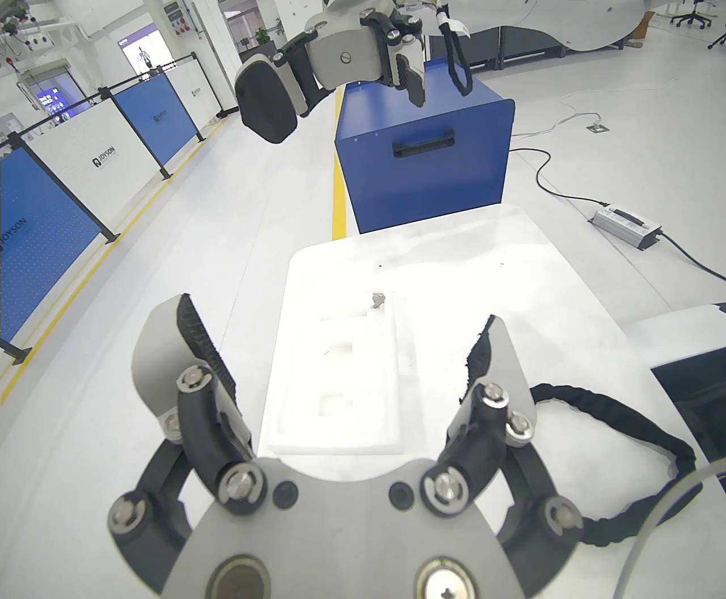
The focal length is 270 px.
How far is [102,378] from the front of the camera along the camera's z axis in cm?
147.4

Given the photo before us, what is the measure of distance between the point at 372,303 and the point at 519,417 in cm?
44.7

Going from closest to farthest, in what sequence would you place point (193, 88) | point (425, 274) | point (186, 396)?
point (186, 396)
point (425, 274)
point (193, 88)

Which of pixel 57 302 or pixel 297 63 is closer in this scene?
pixel 297 63

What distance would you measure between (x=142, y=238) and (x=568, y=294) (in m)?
3.323

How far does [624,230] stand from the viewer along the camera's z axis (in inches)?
47.07

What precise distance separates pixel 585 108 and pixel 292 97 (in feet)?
10.396

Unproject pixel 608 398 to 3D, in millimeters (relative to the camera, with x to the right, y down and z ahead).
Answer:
(341, 123, 333)

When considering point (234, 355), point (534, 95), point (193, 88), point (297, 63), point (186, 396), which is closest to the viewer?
point (186, 396)

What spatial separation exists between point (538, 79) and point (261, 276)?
11.951ft

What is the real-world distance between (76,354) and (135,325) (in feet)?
1.470

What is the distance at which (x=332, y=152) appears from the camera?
8.903 feet

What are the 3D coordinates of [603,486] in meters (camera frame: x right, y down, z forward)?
(0.303, 0.216, 0.292)

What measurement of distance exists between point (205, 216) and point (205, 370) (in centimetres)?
292.8

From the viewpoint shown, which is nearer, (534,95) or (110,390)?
(110,390)

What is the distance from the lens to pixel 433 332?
490 mm

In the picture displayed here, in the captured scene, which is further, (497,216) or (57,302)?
(57,302)

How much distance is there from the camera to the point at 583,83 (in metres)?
2.433

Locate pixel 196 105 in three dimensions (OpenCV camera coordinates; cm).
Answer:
(-267.7, -352.3, 458.7)

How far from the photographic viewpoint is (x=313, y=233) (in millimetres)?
1884

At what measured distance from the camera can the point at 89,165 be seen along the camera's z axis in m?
2.685

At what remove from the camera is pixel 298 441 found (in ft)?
1.265

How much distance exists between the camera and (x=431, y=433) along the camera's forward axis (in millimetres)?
384
